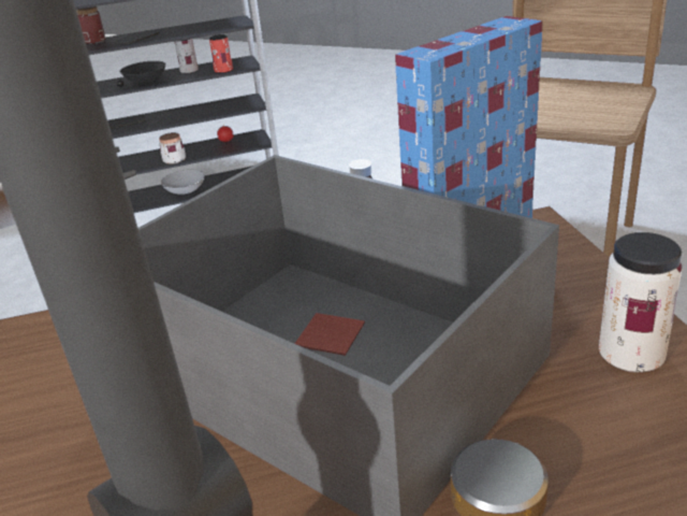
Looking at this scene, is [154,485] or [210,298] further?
[210,298]

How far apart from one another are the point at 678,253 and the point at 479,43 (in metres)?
0.31

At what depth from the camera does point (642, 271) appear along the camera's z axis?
721 mm

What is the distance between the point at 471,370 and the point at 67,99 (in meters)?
0.45

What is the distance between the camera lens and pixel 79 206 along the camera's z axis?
33.5cm

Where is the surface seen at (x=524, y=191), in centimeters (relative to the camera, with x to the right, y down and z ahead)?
(24.0, -8.8, 95.5)

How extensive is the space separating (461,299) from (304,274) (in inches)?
9.80

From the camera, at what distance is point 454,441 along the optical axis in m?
0.67

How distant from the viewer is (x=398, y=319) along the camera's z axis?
0.90 meters

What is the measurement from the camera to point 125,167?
8.823ft

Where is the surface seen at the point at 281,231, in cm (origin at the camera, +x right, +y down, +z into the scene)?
(-8.6, -3.7, 100.7)

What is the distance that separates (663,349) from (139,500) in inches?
22.96

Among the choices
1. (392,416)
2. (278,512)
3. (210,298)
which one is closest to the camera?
(392,416)

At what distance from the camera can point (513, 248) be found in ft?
2.56

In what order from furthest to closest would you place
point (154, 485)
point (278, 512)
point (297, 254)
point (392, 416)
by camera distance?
1. point (297, 254)
2. point (278, 512)
3. point (392, 416)
4. point (154, 485)

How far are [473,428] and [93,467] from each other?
1.272 ft

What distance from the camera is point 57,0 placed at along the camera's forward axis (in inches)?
12.01

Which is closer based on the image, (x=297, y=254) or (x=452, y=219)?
(x=452, y=219)

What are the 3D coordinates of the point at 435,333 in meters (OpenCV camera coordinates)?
(0.111, 0.092, 0.873)

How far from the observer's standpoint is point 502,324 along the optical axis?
0.69 m

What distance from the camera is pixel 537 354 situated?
78.9 cm

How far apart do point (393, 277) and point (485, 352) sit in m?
0.27
